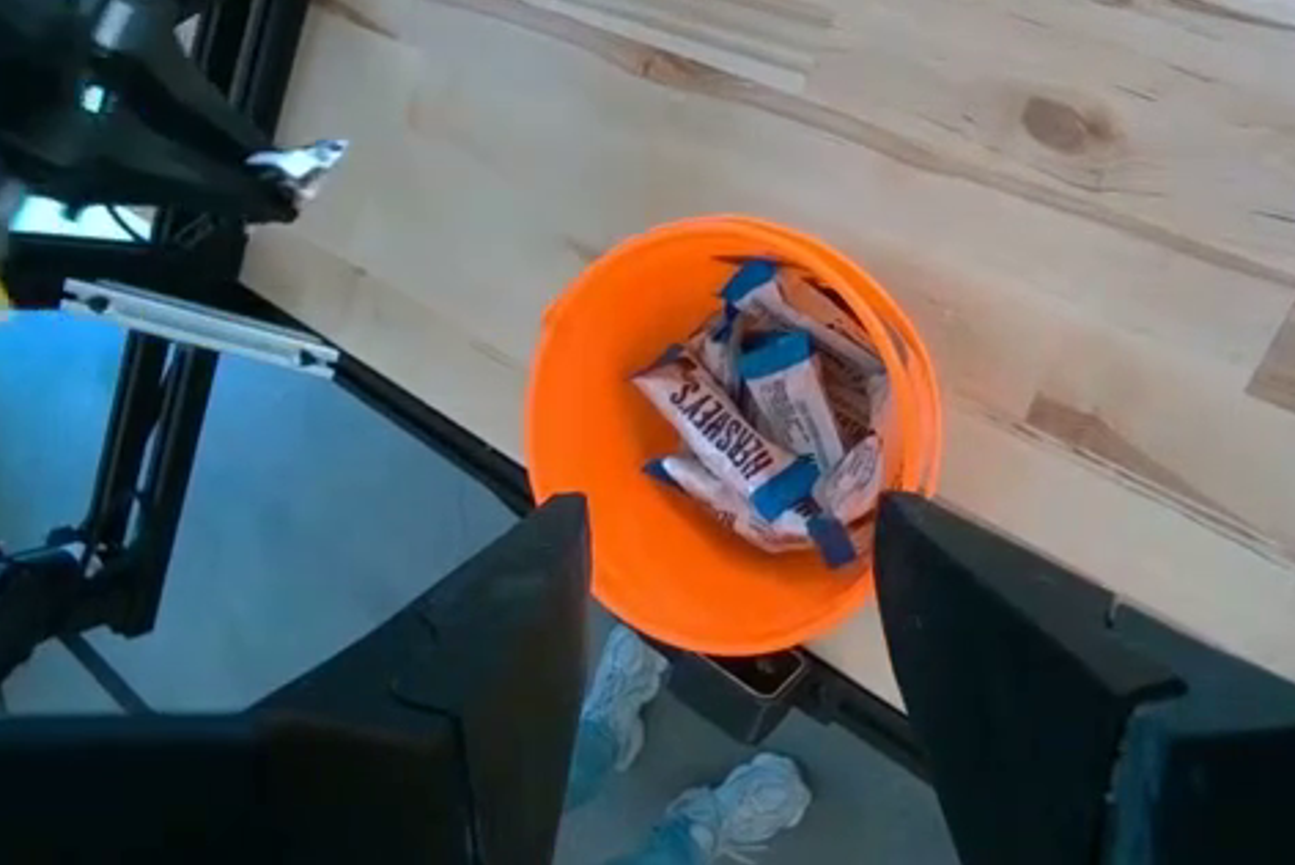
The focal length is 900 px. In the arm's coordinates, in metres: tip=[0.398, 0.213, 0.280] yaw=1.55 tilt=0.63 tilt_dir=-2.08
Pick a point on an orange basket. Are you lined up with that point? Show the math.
Orange basket: at (720, 597)
Going straight down, the gripper lands at: (1082, 375)
Offset right in the picture ≈ -0.110 m
Offset up in the picture ≈ -0.084 m
Picture right, in the arm's axes = (cos(yaw), sin(yaw)) = (cos(1.55), sin(1.55)) = (0.021, 1.000)
Picture up, in the arm's axes = (-sin(yaw), cos(yaw)) = (-1.000, 0.021)
Move = offset right * picture right + offset up * picture up = -0.110 * (0.021, 1.000) + (-0.084) * (-1.000, 0.021) = (0.082, -0.112) m
Target = tip + move = (0.398, 0.213) + (0.082, -0.112) = (0.480, 0.101) m
Distance to move = sqrt(0.082^2 + (-0.112)^2) = 0.139 m
Lined up (within 0.02 m)? 0.139 >= 0.02, so no
